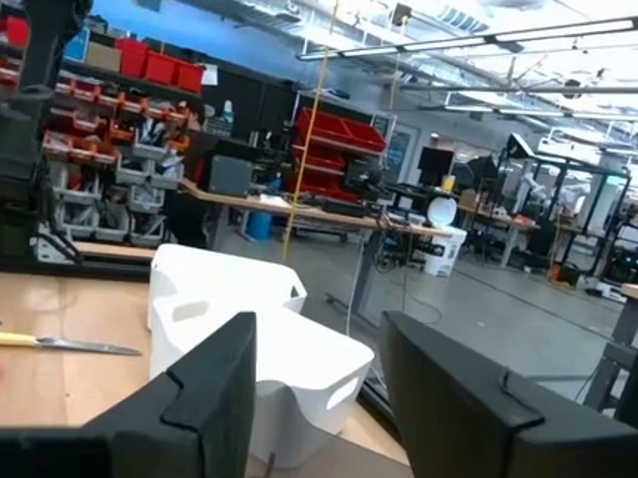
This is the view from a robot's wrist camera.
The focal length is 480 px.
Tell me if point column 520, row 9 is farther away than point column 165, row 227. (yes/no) yes
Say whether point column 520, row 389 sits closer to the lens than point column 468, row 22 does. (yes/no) yes
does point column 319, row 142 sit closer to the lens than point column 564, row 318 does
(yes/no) yes
